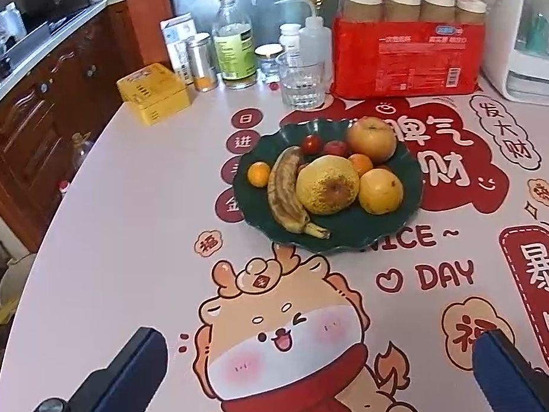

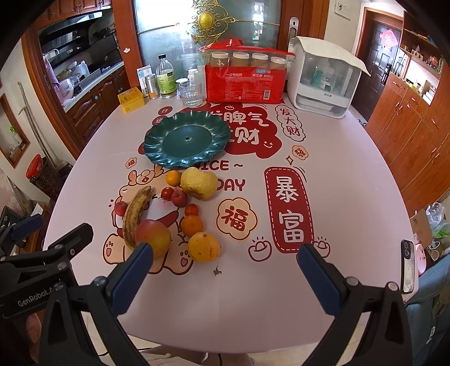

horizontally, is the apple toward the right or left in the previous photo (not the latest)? right
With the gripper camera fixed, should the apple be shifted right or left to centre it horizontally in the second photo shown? right
